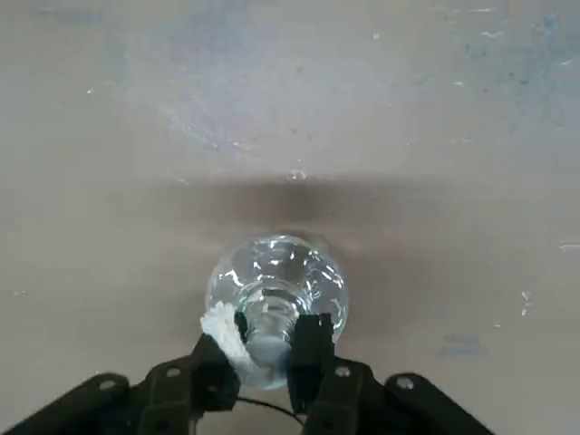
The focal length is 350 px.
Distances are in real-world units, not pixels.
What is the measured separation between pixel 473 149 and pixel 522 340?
5.46 inches

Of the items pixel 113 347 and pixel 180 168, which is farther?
pixel 113 347

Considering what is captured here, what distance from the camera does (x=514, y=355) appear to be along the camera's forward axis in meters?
0.244

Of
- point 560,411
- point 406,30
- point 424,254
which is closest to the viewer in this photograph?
point 406,30

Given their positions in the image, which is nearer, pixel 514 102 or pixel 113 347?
pixel 514 102

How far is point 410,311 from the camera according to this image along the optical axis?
0.239 meters

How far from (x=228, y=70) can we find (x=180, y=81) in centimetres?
3.0

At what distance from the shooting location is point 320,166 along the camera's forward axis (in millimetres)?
220

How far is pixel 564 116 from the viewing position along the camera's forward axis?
8.34 inches

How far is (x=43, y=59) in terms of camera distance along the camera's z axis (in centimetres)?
21.0

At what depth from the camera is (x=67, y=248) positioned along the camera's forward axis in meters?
0.234

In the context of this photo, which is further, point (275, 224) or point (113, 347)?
point (113, 347)

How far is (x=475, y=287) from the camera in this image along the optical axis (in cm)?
23.5

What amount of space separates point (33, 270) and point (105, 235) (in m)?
0.058

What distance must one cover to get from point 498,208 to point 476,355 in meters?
0.105

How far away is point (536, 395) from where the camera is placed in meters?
0.250

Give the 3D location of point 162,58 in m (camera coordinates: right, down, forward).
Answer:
(-0.078, -0.098, 0.209)

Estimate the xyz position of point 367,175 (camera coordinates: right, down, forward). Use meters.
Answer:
(0.047, -0.029, 0.221)

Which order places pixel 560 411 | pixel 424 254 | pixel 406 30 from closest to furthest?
pixel 406 30, pixel 424 254, pixel 560 411

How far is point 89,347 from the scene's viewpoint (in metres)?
0.249

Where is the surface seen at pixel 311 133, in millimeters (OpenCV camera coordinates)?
(11, -54, 216)

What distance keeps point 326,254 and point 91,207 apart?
15.7 cm
